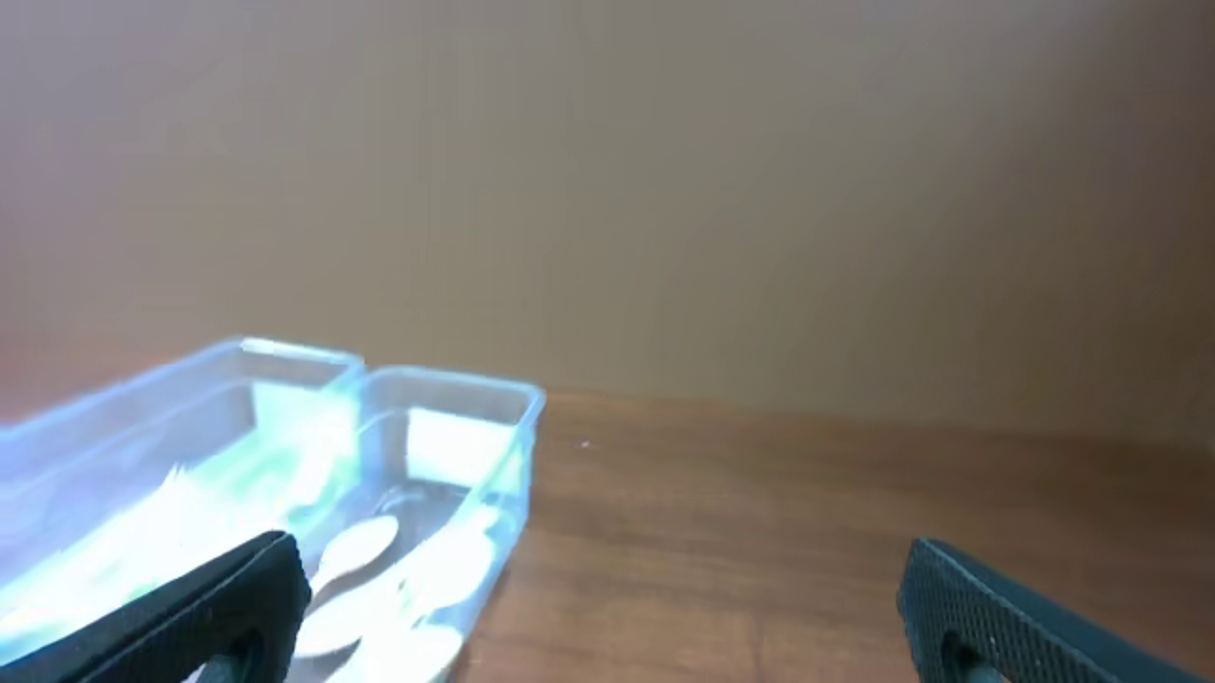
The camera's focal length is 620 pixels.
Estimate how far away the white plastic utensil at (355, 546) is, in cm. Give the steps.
Physical size: about 5.8 cm
Edge pixels: (317, 569), (397, 522)
Apparent size = sqrt((397 - 317)^2 + (569 - 522)^2) = 93 px
Distance = focal length * physical size / apparent size = 620 * 5.8 / 93 = 38.7 cm
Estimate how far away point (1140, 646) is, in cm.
37.1
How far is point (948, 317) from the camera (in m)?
0.589
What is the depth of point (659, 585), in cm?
39.8
